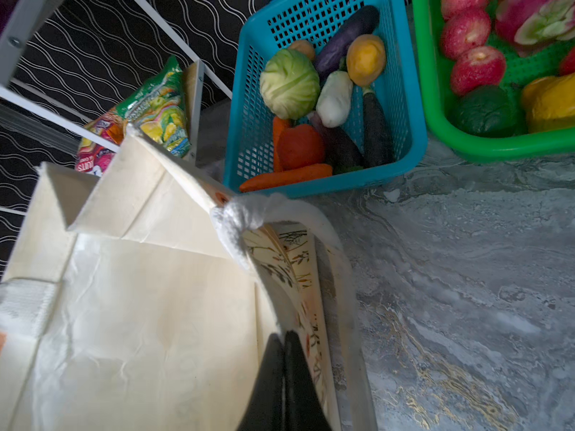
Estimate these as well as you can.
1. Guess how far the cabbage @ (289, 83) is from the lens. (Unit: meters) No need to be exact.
0.36 m.
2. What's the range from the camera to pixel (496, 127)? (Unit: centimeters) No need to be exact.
25 cm.
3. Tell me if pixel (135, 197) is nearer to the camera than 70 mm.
No.
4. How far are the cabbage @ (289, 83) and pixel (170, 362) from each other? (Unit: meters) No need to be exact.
0.36 m.
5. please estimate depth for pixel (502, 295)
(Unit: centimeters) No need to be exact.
26 cm.
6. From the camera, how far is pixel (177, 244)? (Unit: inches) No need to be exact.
8 in.
